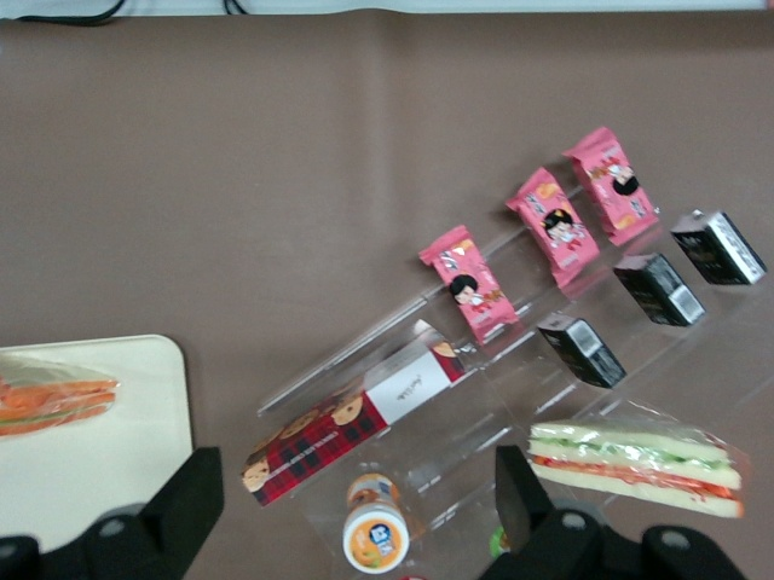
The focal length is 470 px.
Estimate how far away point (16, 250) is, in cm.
53.2
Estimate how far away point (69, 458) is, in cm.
53.9
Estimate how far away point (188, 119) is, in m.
0.541
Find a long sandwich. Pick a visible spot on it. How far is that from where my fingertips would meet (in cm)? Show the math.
Where the fingertips would meet: at (363, 450), depth ≈ 15.5 cm
Long sandwich: at (679, 465), depth ≈ 33.4 cm
Ahead = object depth - fingertip depth = 33.4 - 15.5 = 17.9 cm
Right of the fingertips ≈ 21.7 cm
Down from the fingertips ≈ 7.4 cm
Straight-line distance = sqrt(ahead^2 + right^2 + down^2) = sqrt(17.9^2 + 21.7^2 + 7.4^2) = 29.1 cm
